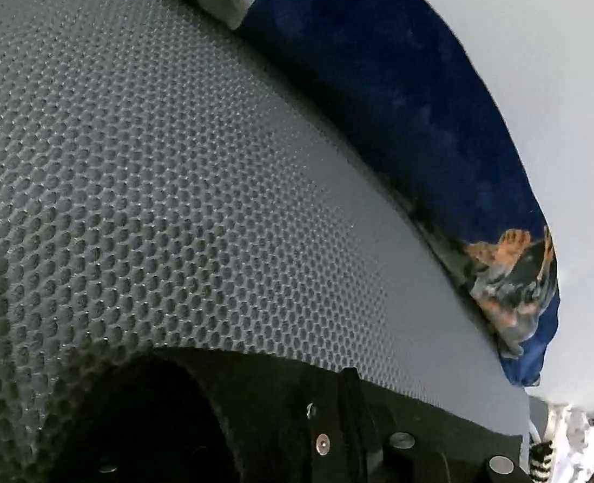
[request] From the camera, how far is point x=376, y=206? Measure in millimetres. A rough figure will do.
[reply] around 237 millimeters
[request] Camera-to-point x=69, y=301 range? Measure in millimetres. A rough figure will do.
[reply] around 81 millimeters
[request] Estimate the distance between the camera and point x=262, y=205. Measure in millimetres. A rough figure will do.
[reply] around 152 millimeters
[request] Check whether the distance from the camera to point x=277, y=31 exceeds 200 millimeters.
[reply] no
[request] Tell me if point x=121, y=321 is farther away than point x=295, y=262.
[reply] no
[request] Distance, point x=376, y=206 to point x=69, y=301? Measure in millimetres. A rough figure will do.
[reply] around 204 millimeters
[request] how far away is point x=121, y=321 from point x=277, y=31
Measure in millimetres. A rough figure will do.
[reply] around 159 millimeters
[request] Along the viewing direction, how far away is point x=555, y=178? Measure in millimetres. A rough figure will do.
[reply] around 294 millimeters
